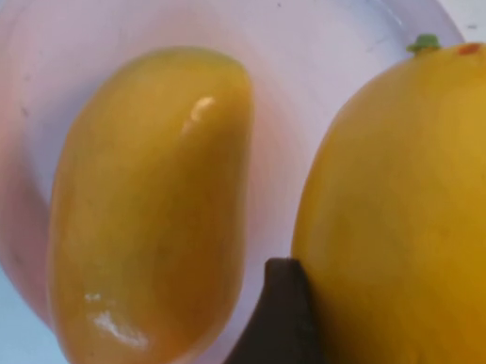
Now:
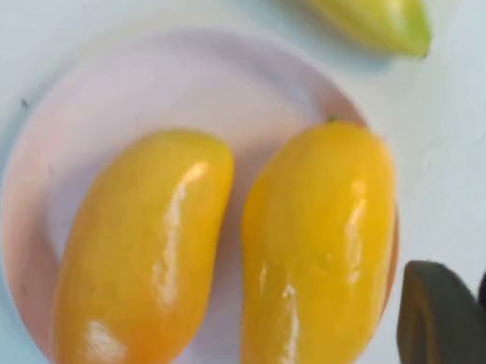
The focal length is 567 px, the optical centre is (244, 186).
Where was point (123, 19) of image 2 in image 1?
out of view
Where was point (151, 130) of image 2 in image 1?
[136, 50]
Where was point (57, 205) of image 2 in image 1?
[39, 152]
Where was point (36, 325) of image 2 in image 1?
[38, 290]
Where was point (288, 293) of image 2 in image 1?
hidden
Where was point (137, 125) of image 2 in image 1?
[118, 45]
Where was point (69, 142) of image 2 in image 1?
[37, 73]
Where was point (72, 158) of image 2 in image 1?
[45, 93]
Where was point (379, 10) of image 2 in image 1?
out of view
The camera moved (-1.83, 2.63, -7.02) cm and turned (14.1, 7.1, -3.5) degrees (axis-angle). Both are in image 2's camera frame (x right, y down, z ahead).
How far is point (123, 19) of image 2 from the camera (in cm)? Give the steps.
Same point in image 1: out of view, so can't triangulate
Depth ≈ 27.7 cm
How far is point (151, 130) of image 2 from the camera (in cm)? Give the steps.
Same point in image 1: (136, 50)
Lens distortion: small
Corrected for the turn = (136, 50) rotated by (-14.1, -7.1, 3.5) degrees = (70, 182)
Disparity in x = 70 − 151 = -81 px
Pixels from centre = 70 − 244 = -174 px
Depth = (focal length × move right − pixels from centre × move ahead) ÷ disparity = (567 × (-1.83) − (-174) × (-7.02)) ÷ (-81) = (-1037.61 − 1221.48) ÷ (-81) = -2259.09 ÷ (-81) = 27.9 cm
